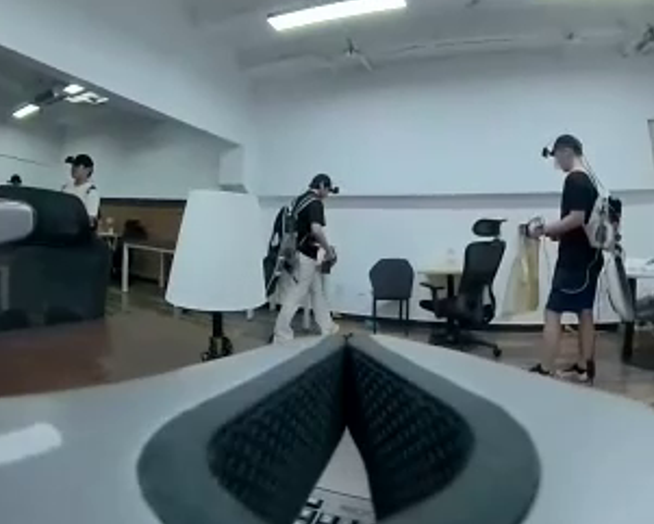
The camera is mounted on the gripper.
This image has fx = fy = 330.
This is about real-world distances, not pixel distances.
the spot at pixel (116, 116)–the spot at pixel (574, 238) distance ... 23.0 feet
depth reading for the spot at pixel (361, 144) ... 12.6 feet
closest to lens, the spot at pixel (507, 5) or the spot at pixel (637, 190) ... the spot at pixel (507, 5)
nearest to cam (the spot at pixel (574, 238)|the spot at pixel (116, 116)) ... the spot at pixel (574, 238)
